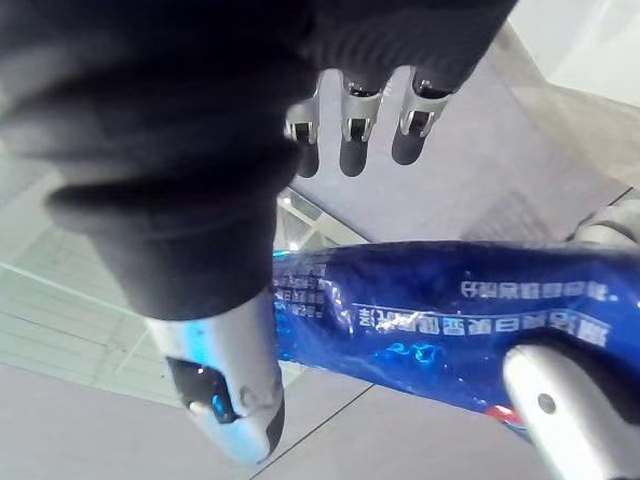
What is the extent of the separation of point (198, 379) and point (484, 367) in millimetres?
76

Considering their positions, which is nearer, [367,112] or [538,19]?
[367,112]

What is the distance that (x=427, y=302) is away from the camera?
9.4 cm

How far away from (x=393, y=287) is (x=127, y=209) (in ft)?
0.239

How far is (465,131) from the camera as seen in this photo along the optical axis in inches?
19.22

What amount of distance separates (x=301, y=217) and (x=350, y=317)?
44.5 cm

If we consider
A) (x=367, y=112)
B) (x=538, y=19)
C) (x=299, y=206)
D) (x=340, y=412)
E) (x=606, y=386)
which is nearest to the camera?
(x=606, y=386)

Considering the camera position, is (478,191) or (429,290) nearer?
(429,290)

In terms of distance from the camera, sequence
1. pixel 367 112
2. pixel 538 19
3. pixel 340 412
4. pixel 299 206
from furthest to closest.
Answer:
pixel 340 412 > pixel 299 206 > pixel 538 19 > pixel 367 112

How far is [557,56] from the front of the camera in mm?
312

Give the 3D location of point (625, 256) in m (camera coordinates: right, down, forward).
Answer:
(0.072, 0.004, 0.078)

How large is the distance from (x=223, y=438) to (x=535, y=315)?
0.286ft

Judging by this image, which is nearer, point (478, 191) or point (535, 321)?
point (535, 321)

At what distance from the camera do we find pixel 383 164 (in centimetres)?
50.4

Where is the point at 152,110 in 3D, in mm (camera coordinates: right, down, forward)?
(-23, -18, 44)

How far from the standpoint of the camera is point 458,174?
0.526m

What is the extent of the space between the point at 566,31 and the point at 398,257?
336mm

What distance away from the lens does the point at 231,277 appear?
0.203 ft

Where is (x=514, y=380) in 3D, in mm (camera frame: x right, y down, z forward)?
(49, 35, 82)

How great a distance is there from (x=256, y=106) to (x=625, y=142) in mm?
373

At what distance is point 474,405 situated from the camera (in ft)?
0.314

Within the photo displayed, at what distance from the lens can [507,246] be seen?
97 millimetres

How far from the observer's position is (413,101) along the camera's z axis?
13.4 centimetres
